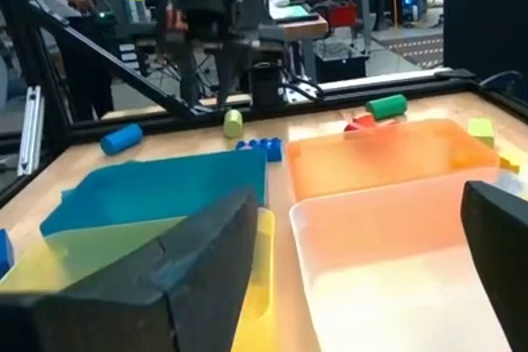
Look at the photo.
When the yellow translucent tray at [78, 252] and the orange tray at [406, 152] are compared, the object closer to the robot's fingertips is the yellow translucent tray.
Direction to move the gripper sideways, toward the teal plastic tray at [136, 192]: left.
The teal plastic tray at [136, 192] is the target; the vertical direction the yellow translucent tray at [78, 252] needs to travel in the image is up.
